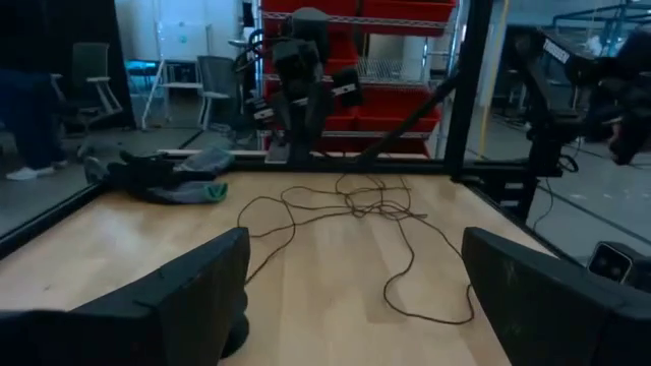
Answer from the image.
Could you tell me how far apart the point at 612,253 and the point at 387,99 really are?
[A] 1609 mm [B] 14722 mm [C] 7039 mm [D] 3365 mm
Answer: A
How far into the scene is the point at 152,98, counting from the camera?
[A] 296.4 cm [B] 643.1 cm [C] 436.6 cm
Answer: C
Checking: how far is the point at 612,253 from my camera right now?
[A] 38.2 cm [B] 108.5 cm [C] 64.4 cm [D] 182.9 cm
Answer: A
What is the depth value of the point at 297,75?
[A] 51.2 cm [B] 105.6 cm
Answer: A
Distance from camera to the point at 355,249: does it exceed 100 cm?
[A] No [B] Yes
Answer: A
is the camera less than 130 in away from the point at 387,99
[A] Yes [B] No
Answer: A
